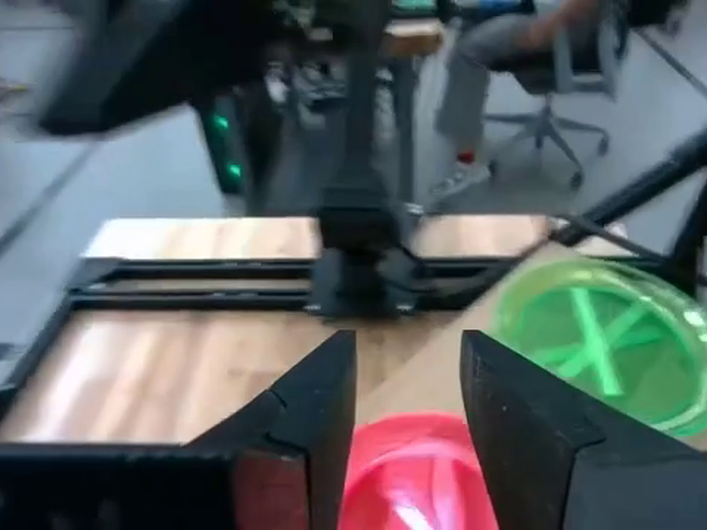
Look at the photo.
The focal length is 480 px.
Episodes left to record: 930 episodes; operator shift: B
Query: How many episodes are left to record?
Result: 930 episodes
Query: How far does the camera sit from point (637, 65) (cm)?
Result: 309.6 centimeters
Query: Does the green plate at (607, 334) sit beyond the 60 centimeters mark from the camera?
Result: No
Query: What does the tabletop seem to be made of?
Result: light wood
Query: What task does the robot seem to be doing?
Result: sorting items by colour
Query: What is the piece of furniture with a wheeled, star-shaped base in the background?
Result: chair
